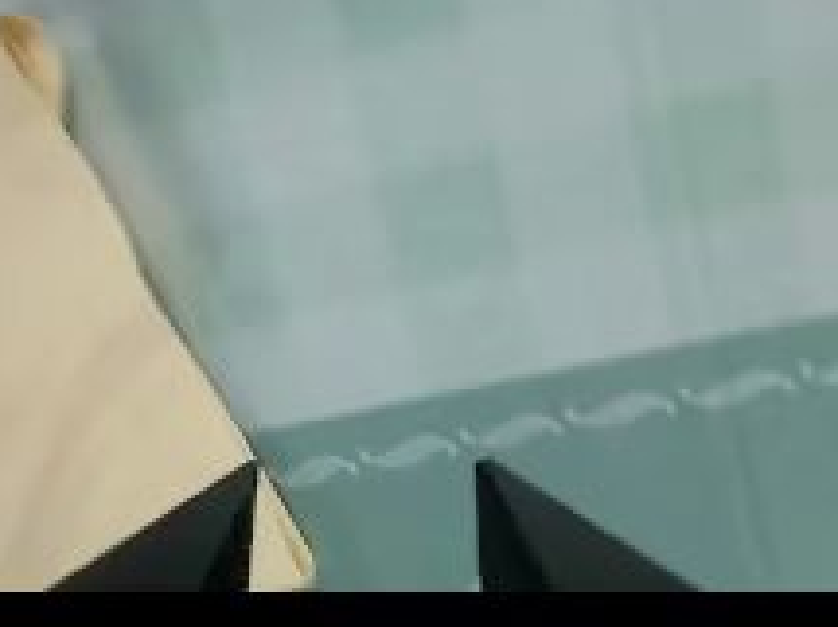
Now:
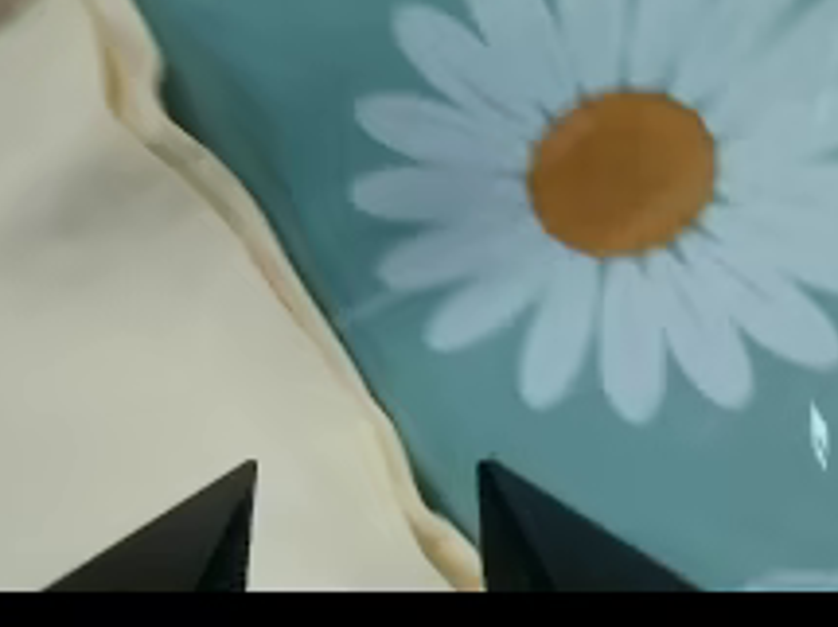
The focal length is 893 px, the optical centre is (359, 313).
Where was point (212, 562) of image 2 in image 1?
on the gripper
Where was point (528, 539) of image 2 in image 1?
on the gripper
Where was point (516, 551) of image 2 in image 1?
on the gripper
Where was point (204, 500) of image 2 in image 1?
on the gripper
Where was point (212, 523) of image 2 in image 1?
on the gripper
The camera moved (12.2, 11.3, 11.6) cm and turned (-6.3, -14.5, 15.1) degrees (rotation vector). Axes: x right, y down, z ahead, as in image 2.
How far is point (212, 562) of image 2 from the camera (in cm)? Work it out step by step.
Match in image 1: it moves with the camera, so can't triangulate
Depth by eye ≈ 15.2 cm
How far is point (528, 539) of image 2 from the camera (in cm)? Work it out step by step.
Match in image 1: it moves with the camera, so can't triangulate
Depth by eye ≈ 15.7 cm
